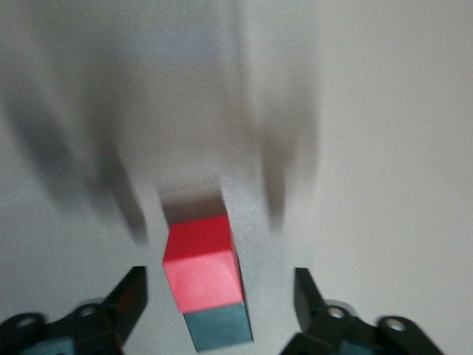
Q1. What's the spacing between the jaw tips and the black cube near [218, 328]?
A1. Something like 2.2 centimeters.

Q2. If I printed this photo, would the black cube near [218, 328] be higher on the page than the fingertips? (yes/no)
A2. No.

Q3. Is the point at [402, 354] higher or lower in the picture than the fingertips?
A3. In the picture, the point at [402, 354] appears lower than the fingertips.

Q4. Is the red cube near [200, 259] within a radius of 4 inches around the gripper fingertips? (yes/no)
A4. Yes

